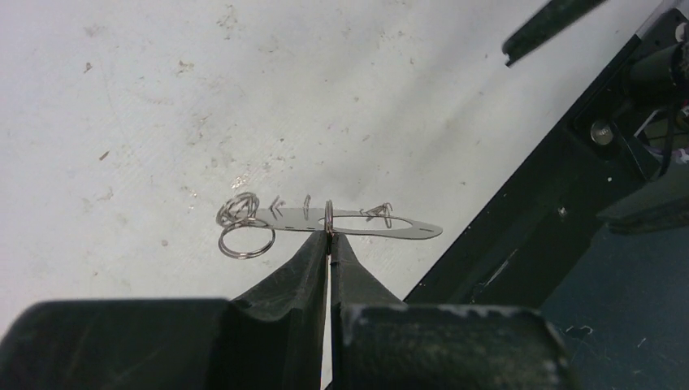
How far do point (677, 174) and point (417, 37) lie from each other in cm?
32.2

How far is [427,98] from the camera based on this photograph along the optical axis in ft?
1.31

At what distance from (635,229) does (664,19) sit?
1.551 ft

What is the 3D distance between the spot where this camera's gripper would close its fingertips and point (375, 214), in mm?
250

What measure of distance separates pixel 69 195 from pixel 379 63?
358mm

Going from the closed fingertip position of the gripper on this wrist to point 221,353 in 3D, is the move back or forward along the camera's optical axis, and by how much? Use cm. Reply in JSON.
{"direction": "back", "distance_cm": 11.3}

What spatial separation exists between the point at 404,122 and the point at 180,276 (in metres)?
0.30

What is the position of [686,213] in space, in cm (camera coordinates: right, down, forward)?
(11.3, 0.5, 11.4)

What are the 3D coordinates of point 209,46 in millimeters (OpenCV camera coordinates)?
(-142, -163, 373)

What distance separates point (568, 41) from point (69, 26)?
556 millimetres

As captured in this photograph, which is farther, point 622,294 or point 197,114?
point 622,294

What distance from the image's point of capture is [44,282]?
35.8 centimetres

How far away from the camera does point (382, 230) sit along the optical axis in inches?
15.63

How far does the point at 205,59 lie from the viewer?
1.223 ft

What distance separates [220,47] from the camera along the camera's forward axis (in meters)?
0.37

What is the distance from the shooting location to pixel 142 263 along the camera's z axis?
0.37 meters

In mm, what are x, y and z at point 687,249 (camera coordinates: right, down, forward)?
(439, 64, 442)

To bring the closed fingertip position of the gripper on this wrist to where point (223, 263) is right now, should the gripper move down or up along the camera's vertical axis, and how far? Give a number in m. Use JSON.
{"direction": "down", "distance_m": 0.052}

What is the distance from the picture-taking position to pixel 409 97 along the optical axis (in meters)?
0.40

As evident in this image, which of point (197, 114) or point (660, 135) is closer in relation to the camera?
point (197, 114)

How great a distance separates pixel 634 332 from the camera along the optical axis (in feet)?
1.43

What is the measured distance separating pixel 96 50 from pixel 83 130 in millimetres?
84

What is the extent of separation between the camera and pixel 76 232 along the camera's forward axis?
1.185 feet

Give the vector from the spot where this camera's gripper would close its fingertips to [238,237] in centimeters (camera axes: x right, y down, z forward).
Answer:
(-10.7, 2.4, 23.0)
